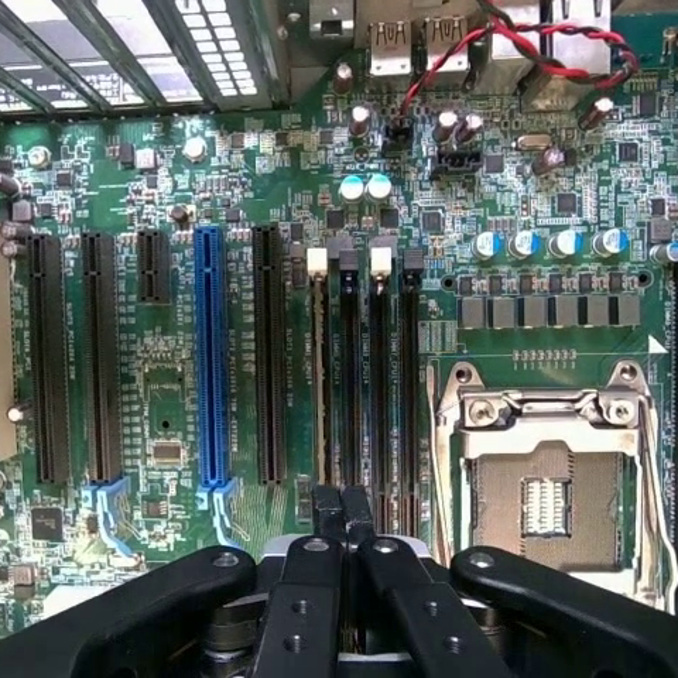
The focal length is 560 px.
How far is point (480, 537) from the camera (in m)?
0.194
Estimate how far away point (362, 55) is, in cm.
19.1
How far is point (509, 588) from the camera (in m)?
0.095
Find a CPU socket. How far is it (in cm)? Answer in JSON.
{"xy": [545, 495], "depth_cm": 19.2}
